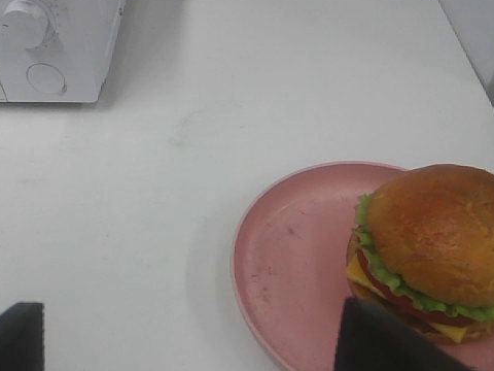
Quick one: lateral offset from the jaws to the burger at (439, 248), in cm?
Right: 15.1 cm
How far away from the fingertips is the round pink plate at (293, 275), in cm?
Around 28.5 cm
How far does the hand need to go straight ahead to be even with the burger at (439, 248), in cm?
Around 17.1 cm
